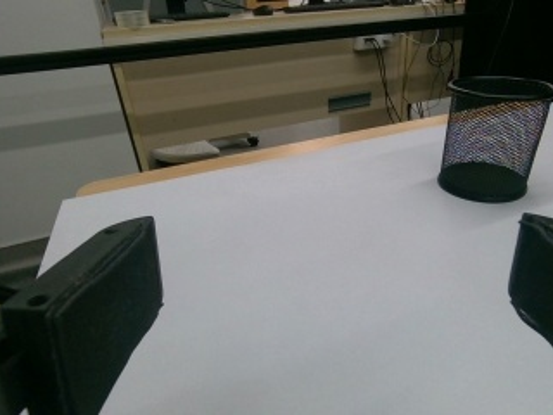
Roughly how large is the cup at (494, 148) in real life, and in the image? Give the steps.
Actual size ≈ 12.4 cm
Edge pixels: (489, 201), (503, 77)
Size in pixels = √((503 - 489)² + (201 - 77)²) = 125 px
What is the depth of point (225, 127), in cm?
150.2
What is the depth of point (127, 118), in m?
1.33
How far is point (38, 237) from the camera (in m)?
1.37
